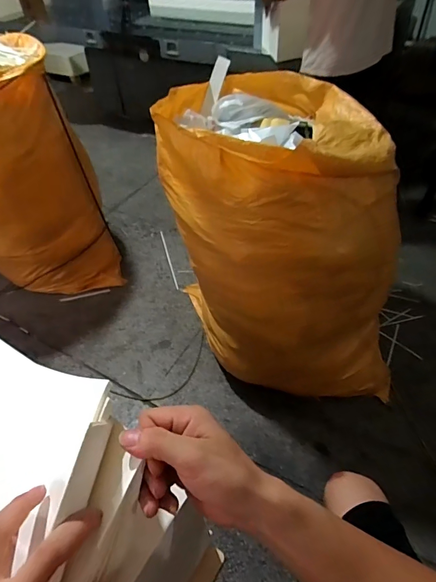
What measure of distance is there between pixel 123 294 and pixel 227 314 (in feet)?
2.711

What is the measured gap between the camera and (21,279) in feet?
5.903

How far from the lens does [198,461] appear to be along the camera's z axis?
282 millimetres

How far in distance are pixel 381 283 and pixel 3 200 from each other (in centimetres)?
144.9

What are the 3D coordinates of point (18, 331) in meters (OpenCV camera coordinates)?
(-0.981, 0.200, 1.817)

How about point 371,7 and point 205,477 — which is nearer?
point 205,477

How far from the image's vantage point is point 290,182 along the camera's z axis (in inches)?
36.44

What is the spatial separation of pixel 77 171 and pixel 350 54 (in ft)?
4.164

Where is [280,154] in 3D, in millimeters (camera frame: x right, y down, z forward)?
(152, -330, 890)

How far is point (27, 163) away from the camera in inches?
57.27

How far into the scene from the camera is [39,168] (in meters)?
1.505

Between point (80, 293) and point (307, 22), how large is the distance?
1630 millimetres

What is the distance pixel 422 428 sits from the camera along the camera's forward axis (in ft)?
4.656

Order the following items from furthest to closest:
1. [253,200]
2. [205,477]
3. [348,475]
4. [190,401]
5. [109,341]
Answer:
[109,341], [190,401], [253,200], [348,475], [205,477]

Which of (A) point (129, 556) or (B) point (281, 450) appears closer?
(A) point (129, 556)

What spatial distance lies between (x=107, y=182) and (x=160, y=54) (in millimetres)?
875

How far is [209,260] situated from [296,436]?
75.6cm

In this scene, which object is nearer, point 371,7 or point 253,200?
point 253,200

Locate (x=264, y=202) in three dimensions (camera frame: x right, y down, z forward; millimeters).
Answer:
(119, -229, 953)

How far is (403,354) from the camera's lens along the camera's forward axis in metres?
1.671

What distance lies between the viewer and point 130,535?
0.986ft

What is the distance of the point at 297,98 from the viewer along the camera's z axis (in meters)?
1.399

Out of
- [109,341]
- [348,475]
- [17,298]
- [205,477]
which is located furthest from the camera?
[17,298]
